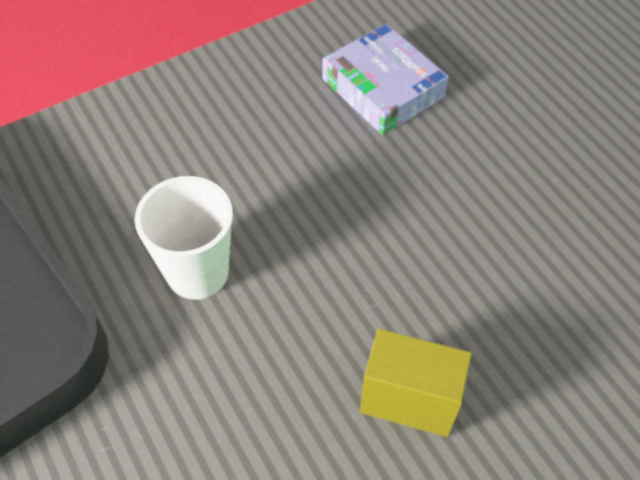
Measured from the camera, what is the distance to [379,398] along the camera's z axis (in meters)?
0.54

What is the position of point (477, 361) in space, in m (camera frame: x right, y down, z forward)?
(0.119, 0.092, 0.599)

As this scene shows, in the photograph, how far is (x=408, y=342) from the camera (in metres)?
0.53

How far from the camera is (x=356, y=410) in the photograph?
0.58 m

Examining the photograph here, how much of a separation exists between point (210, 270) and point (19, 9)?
1850 mm

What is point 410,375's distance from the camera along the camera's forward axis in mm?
521

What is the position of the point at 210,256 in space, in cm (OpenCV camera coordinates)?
(-7.8, 1.2, 56.9)

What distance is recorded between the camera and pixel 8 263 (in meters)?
0.64

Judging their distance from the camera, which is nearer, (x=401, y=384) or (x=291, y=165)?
(x=401, y=384)

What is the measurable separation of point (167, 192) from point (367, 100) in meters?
0.21

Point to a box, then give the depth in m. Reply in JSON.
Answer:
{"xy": [414, 382], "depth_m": 0.519}

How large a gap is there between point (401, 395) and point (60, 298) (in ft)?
0.92

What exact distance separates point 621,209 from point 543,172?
7.2 cm

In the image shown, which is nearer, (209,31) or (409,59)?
(409,59)

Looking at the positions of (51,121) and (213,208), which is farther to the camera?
(51,121)

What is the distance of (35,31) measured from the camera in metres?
2.11

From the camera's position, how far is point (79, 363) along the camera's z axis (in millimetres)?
553

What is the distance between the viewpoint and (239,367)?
59.6cm
